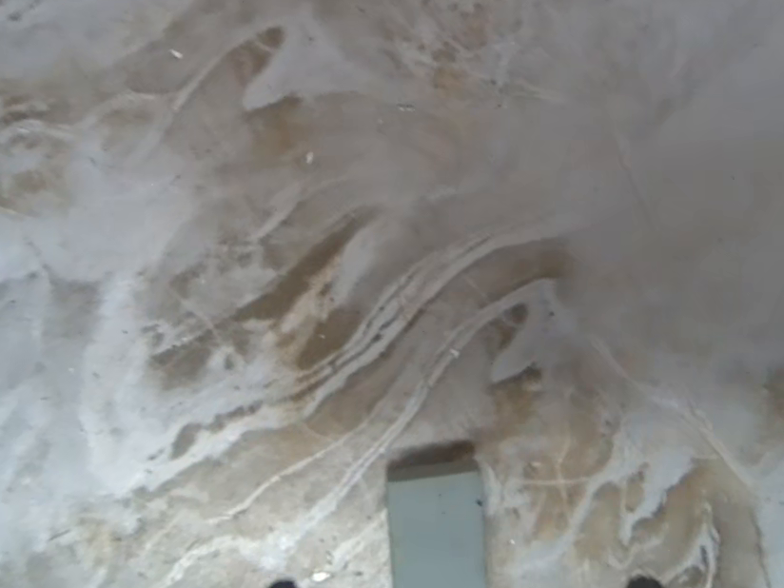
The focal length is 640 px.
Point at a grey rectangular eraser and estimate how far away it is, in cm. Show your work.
Position in the image: (432, 494)
Edges: (391, 563), (484, 556)
Apparent size = √((484 - 391)² + (563 - 556)²) = 93 px
Actual size ≈ 2.4 cm
Depth = focal length · actual size / apparent size = 640 · 2.4 / 93 = 16.5 cm
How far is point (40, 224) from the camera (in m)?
0.16
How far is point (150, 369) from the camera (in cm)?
16.2
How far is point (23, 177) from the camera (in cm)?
15.6
